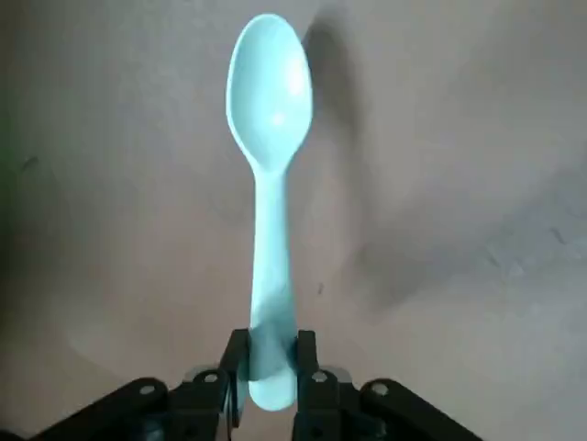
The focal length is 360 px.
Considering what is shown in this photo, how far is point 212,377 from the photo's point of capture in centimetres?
10.8

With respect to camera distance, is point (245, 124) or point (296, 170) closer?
point (245, 124)

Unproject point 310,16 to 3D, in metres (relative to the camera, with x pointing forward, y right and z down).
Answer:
(0.148, 0.007, -0.086)

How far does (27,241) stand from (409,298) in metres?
0.28

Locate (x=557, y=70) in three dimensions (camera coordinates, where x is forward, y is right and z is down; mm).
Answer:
(134, 100, -58)

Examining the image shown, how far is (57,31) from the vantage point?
7.11 inches

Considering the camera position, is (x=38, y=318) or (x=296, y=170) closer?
(x=296, y=170)

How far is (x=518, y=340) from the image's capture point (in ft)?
0.65

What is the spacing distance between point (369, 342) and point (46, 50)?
250 millimetres

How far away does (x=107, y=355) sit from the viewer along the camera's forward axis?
1.063ft

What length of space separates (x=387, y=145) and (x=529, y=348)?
0.14 metres

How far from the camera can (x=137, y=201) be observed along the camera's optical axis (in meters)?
0.22

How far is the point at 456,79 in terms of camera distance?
0.14 meters

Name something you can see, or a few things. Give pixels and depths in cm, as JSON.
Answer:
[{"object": "pale mint small spoon", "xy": [270, 137], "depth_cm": 13.4}]

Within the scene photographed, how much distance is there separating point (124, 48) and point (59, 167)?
99 millimetres

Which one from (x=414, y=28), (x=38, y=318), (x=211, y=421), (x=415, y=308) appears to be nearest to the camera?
(x=211, y=421)

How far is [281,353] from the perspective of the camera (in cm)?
13.3

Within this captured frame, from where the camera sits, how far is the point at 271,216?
13.6cm
